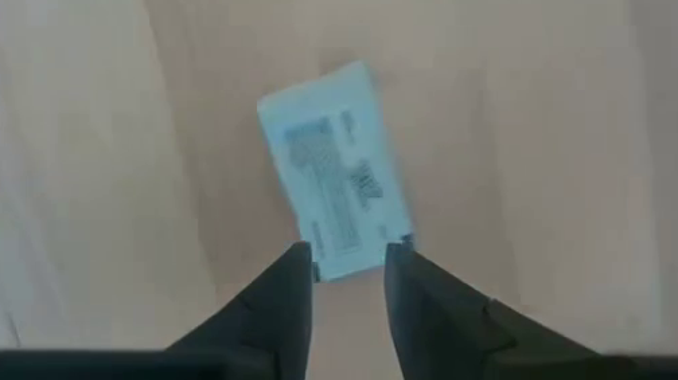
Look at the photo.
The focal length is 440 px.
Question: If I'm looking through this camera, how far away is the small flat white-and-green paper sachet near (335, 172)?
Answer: Approx. 5 inches

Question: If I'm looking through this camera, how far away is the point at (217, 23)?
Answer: Approx. 5 inches

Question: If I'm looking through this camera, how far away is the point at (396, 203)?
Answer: Approx. 5 inches

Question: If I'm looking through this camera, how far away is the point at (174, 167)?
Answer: Approx. 5 inches

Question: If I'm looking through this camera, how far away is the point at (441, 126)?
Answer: Approx. 5 inches

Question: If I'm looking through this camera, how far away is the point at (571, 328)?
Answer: Approx. 6 inches

